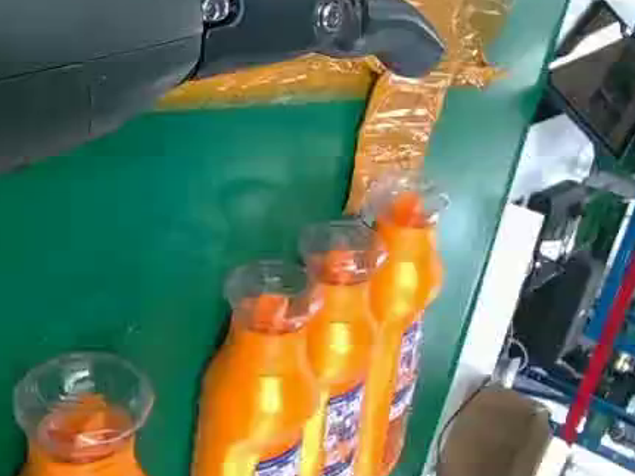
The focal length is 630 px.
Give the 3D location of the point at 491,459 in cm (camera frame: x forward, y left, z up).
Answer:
(104.3, -27.6, -35.3)

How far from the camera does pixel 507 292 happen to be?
37.33 inches

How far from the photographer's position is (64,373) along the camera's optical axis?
29.6 cm

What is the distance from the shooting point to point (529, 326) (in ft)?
3.955

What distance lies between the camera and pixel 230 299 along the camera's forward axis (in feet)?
1.302

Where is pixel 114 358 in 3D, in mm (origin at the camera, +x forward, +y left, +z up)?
(316, 103, -61)

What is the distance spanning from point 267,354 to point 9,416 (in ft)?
0.490

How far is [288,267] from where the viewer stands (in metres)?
0.422

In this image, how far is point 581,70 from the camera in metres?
0.854

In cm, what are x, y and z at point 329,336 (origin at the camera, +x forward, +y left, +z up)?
(43.4, -0.7, -6.7)

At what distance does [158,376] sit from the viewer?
380 mm

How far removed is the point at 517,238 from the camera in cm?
91.5

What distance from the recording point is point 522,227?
0.912 m
